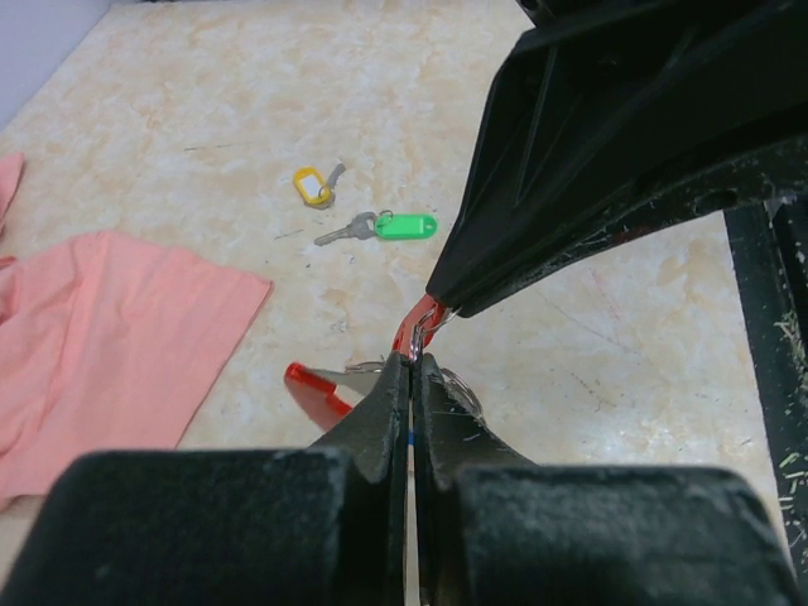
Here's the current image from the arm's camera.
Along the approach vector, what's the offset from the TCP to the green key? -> Something like 21.2 cm.
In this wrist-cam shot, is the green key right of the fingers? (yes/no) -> no
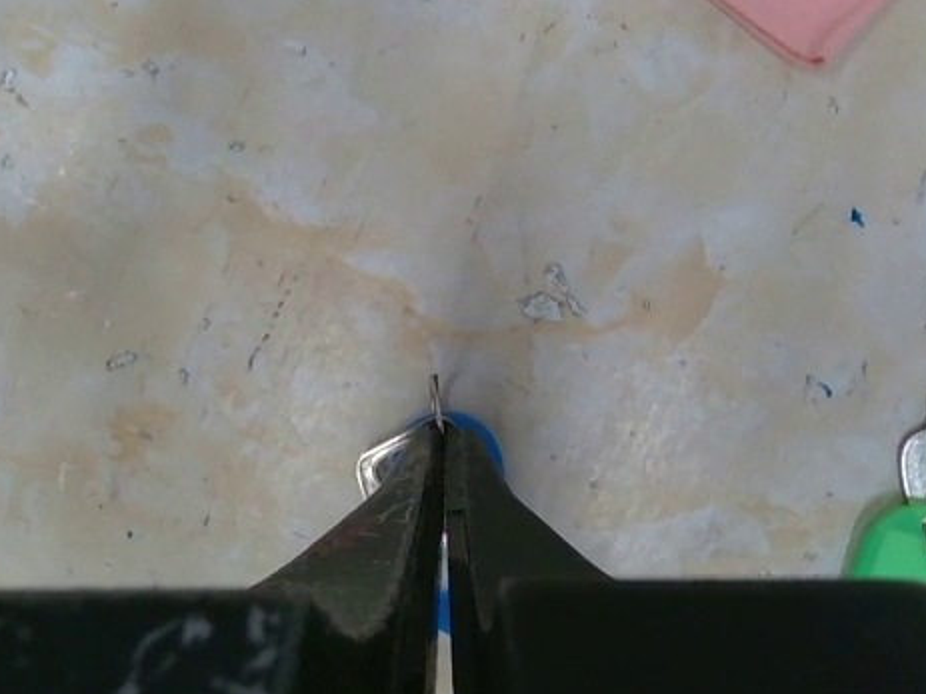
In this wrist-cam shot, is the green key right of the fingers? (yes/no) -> yes
